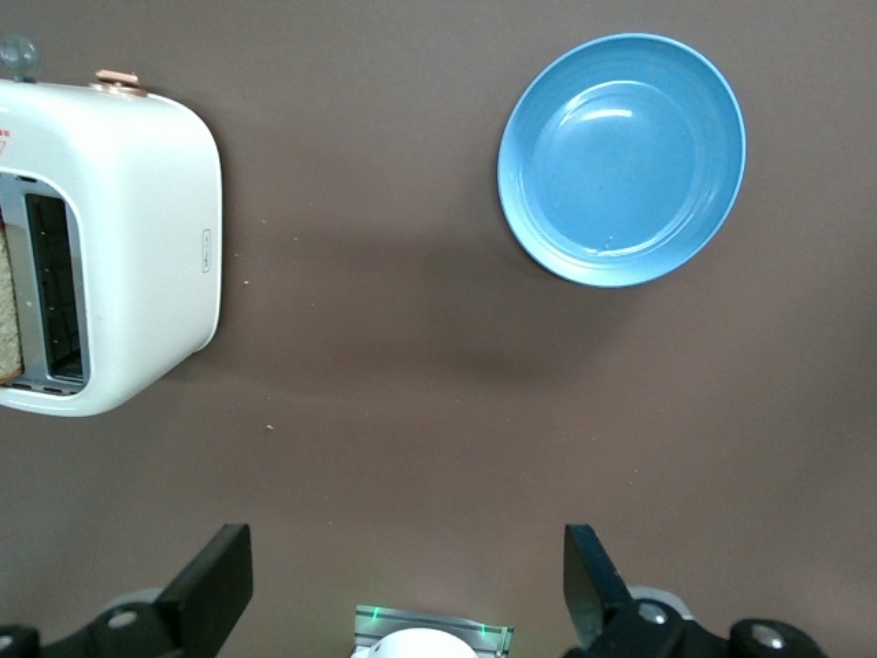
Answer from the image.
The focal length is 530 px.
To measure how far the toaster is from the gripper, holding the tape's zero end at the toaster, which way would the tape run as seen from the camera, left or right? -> right
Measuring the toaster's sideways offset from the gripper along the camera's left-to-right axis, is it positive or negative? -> negative
